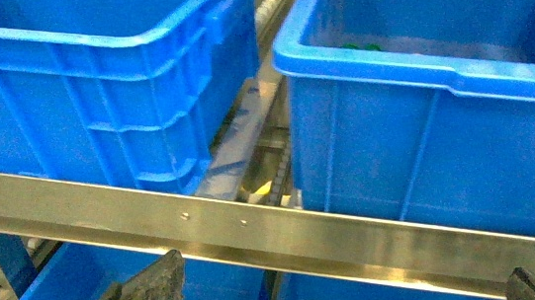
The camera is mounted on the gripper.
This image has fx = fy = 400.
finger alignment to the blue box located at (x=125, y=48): left 0.140 m, up 0.012 m
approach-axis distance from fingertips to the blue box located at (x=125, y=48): 0.213 m
